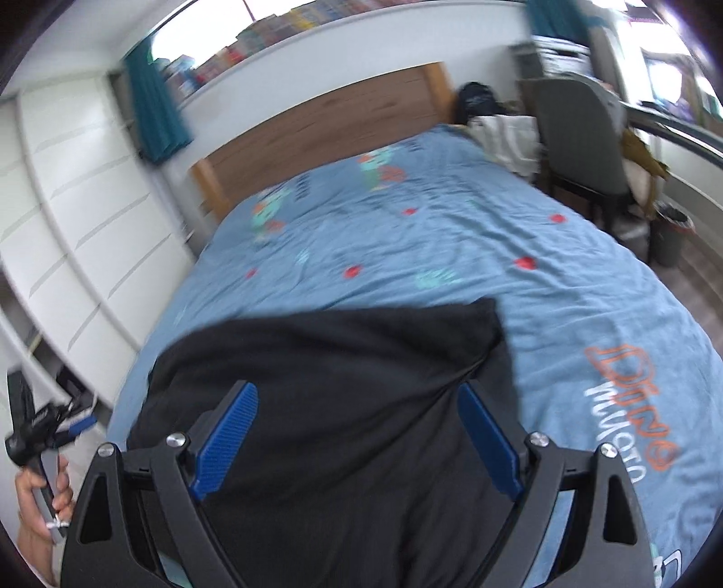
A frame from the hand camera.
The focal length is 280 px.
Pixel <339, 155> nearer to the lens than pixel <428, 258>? no
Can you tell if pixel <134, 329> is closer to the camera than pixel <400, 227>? no
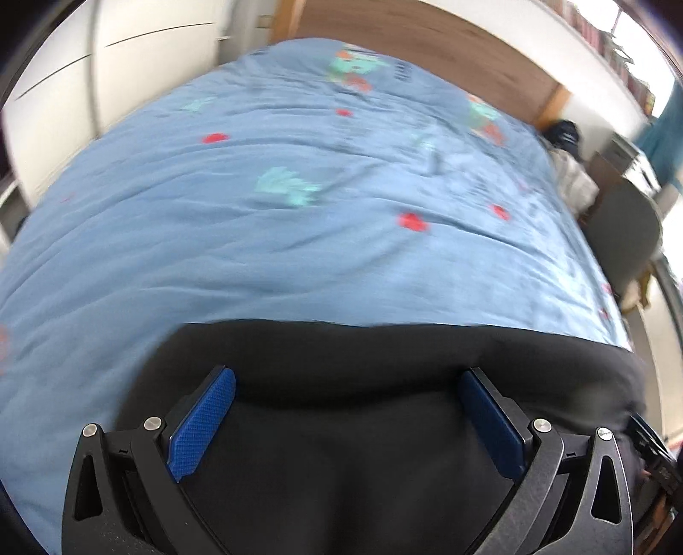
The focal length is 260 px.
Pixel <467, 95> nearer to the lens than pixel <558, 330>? no
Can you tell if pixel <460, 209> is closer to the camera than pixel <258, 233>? no
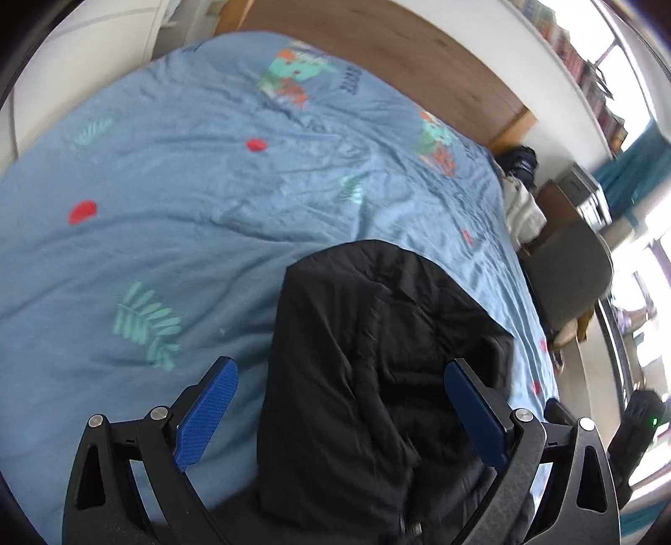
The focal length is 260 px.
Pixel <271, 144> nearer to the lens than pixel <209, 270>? no
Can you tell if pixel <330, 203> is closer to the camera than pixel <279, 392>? no
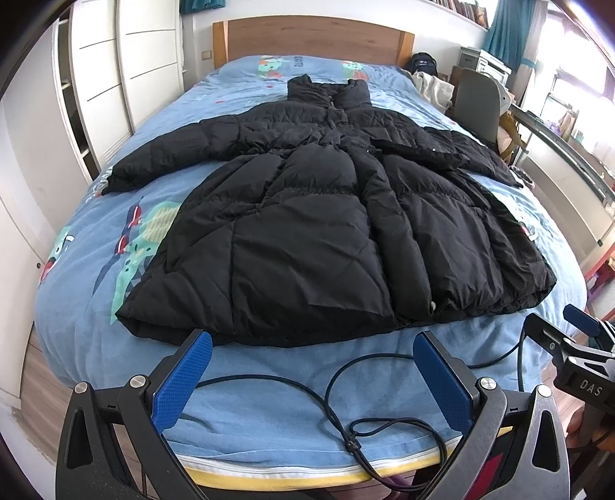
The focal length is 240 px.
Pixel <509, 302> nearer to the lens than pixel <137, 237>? yes
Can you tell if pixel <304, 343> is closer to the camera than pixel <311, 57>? yes
